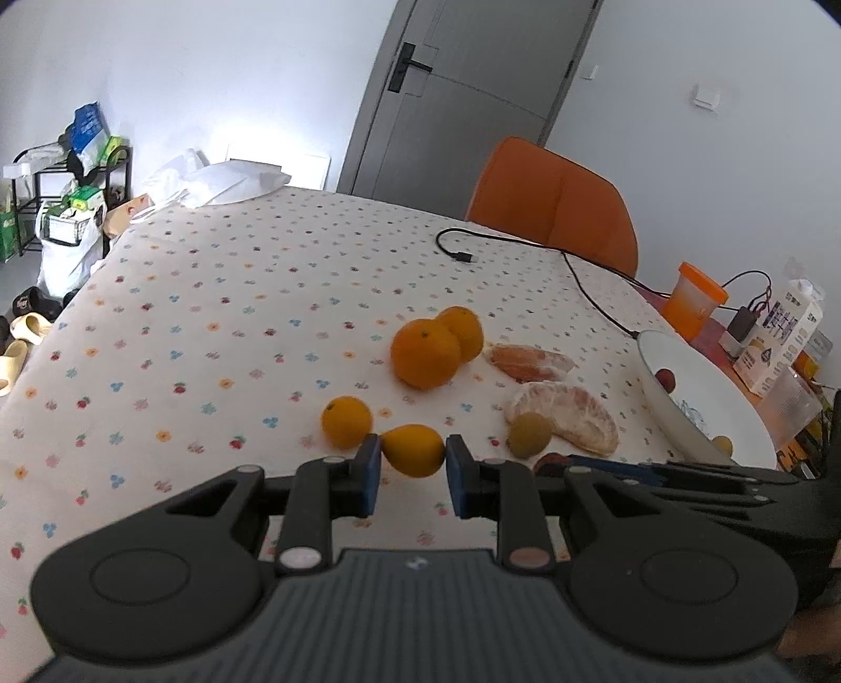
> What distance separates the small orange fruit seen at (424, 349) from the camera?
approx. 22.1 cm
> Estimate the distance from the camera to the white plate seen at (705, 390).
approx. 36.1 cm
> In the real world, how wide is the small orange fruit seen at (424, 349)?
approx. 4.1 cm
> Depth of the orange cup seen at (696, 295) from the viewer?
approx. 50.1 cm
